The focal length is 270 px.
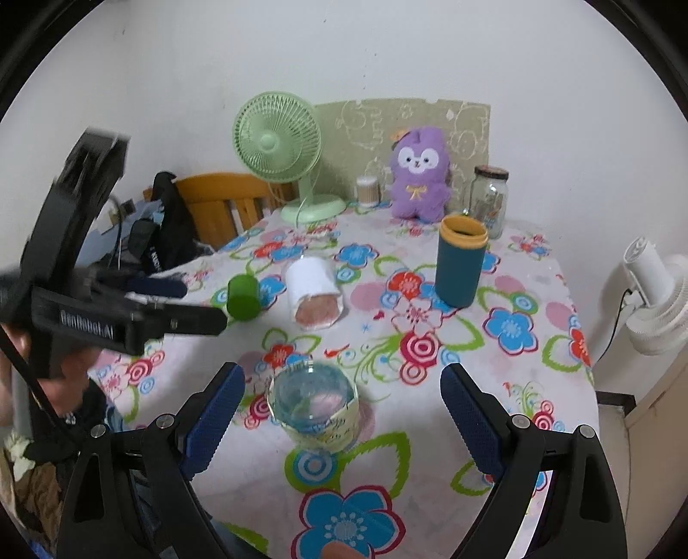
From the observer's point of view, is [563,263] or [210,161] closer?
[563,263]

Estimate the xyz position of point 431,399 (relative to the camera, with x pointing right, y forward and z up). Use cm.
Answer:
(8.8, 23.7, -10.5)

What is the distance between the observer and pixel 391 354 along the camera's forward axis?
0.289m

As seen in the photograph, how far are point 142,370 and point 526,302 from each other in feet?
1.879

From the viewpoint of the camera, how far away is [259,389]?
267 mm

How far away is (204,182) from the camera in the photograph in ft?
2.798

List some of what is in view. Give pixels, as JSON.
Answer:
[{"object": "glass cup", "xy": [314, 397]}]

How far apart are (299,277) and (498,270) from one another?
327 millimetres

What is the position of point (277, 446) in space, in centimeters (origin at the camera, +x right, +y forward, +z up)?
(-6.1, 21.3, -14.3)

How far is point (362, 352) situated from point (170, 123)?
118.8 cm

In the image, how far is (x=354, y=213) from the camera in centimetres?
63.7

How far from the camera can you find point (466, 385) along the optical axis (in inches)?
3.54

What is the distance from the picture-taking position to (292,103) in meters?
0.427

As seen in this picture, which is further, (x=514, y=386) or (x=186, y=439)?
(x=514, y=386)

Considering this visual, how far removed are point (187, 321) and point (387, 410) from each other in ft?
0.634

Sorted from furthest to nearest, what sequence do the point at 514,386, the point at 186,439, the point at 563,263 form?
the point at 563,263 → the point at 514,386 → the point at 186,439

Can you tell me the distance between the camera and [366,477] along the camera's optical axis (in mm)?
184

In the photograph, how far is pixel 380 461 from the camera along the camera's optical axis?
194mm
